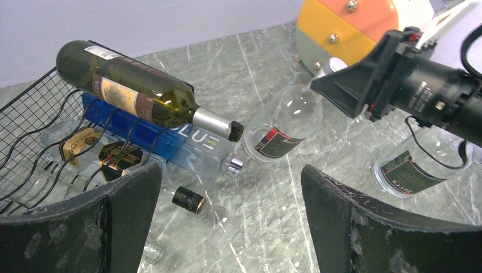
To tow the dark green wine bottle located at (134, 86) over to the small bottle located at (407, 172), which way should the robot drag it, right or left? right
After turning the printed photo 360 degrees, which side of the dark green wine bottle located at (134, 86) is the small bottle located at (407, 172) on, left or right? right
